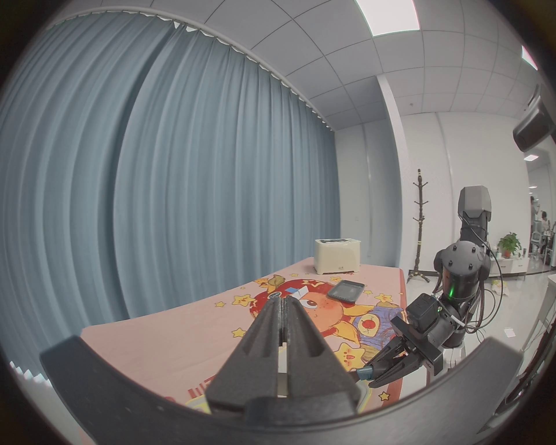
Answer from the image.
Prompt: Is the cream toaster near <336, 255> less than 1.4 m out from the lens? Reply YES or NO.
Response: YES.

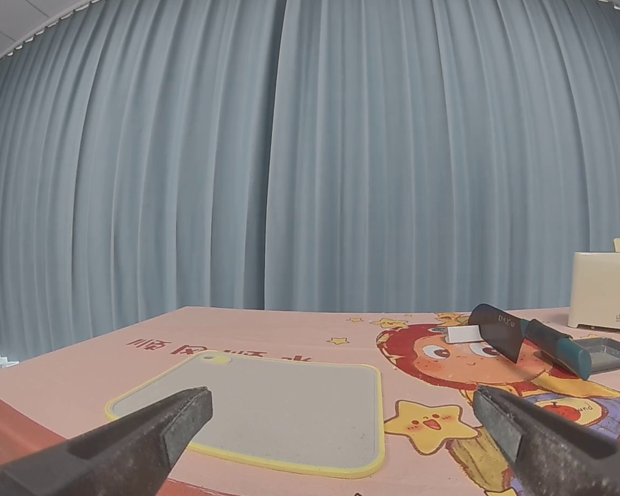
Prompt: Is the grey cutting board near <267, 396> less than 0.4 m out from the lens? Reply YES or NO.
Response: YES.

